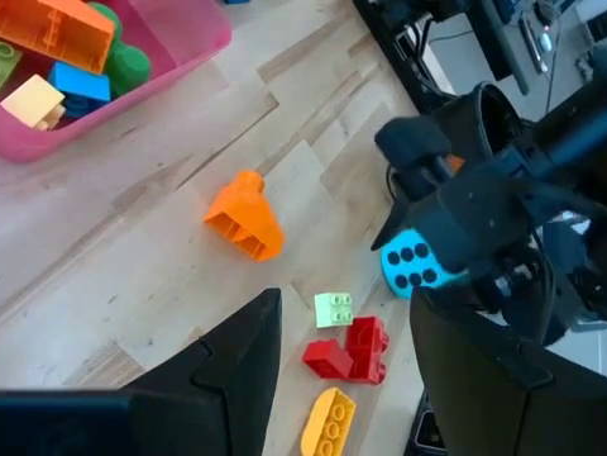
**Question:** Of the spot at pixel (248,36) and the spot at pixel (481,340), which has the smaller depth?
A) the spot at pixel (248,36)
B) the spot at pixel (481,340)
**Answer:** B)

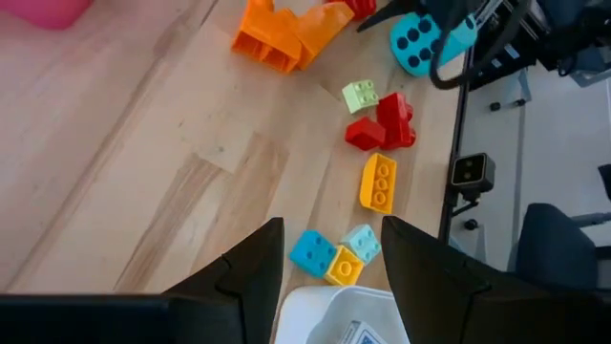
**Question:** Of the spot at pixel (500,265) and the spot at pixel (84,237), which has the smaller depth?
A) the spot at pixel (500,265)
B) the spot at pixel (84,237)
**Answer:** B)

